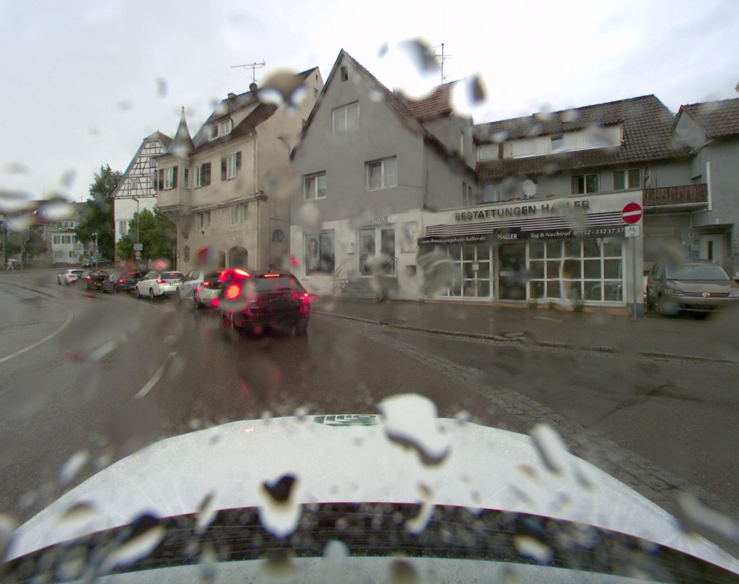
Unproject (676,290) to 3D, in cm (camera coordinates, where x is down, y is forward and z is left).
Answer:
(-9, 1229, -914)

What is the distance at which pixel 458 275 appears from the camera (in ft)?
51.1

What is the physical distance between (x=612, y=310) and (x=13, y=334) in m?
16.8

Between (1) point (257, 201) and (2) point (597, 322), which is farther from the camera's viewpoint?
(1) point (257, 201)

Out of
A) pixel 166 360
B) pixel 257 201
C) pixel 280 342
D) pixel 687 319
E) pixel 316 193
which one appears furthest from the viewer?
pixel 257 201

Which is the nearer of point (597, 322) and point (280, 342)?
point (280, 342)

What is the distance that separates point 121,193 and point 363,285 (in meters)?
49.3

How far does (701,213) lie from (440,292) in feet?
47.0

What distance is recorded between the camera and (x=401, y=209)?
53.7 ft

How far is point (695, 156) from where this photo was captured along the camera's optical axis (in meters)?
20.0

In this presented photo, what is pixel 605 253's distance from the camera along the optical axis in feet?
42.4

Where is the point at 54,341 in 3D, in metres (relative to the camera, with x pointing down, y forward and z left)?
(1.12, 8.23, 7.18)

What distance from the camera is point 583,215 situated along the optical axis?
1300cm

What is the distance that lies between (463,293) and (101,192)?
7530 centimetres

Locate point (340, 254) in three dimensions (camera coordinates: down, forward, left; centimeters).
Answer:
(-180, 1816, 142)

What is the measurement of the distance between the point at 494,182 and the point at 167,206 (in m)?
21.5

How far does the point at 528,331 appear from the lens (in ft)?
29.2

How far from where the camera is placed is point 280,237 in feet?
72.1

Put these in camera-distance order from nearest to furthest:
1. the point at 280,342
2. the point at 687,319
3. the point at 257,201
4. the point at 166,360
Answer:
the point at 166,360, the point at 280,342, the point at 687,319, the point at 257,201

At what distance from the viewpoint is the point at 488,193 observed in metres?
24.1

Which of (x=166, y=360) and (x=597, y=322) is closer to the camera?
(x=166, y=360)

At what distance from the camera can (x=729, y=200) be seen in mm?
18920

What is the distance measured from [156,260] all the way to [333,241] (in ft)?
106
